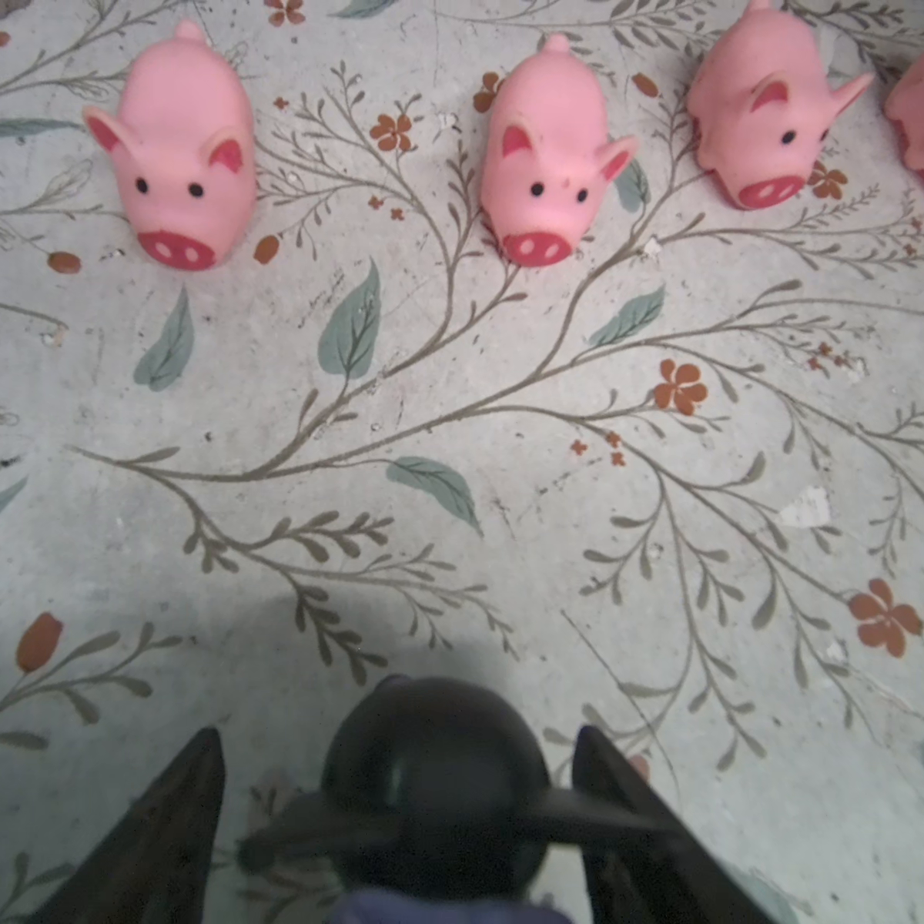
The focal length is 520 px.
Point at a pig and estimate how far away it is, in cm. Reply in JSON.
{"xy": [177, 139], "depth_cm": 11.3}
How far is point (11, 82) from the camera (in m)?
0.139
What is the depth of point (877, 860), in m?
0.119
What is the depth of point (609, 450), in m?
0.134
